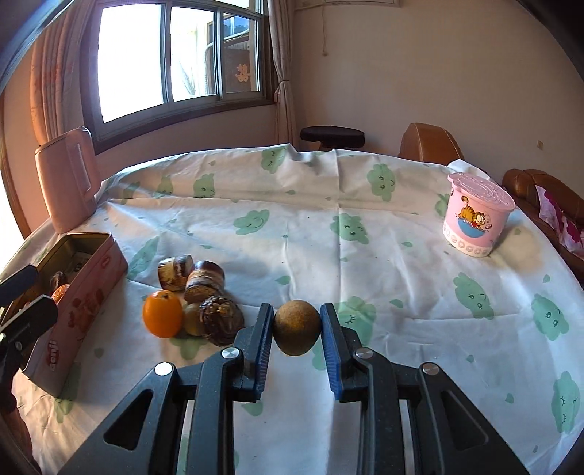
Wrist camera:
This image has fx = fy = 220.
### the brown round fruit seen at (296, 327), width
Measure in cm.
A gripper closing on the brown round fruit seen at (296, 327) needs an opening of about 2.7 cm.

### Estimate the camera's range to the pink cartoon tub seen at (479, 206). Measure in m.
The distance from the camera to the pink cartoon tub seen at (479, 206) is 0.188 m.

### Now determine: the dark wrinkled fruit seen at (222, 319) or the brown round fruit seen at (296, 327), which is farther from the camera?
Of the two, the dark wrinkled fruit seen at (222, 319) and the brown round fruit seen at (296, 327), the farther is the dark wrinkled fruit.

